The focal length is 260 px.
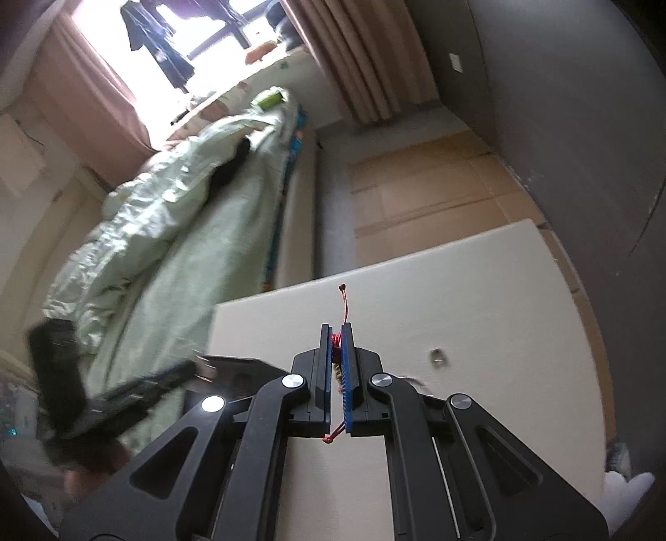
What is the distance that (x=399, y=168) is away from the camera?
1090mm

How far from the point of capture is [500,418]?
14.7 cm

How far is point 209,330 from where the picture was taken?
1.195ft

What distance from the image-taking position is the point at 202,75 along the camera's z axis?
5.654ft

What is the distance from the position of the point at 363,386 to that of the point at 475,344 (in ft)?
0.534

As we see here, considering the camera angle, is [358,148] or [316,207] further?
[358,148]

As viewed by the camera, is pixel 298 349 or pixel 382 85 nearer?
pixel 298 349

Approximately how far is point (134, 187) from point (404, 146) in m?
1.463

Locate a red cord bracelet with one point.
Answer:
(334, 339)

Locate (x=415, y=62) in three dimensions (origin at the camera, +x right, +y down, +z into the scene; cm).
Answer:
(45.6, -114.6, 104.0)

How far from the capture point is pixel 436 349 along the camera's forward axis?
209mm

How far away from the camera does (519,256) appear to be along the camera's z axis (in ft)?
0.692

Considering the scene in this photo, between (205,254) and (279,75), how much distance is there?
1.326 meters

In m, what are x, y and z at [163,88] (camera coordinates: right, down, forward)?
(-1.657, -1.736, 1.596)

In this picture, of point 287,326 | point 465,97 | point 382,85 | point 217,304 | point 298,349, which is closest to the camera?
point 298,349

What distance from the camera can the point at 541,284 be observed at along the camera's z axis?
7.28 inches

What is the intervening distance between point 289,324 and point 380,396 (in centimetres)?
23.1

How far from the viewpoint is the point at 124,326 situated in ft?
1.636
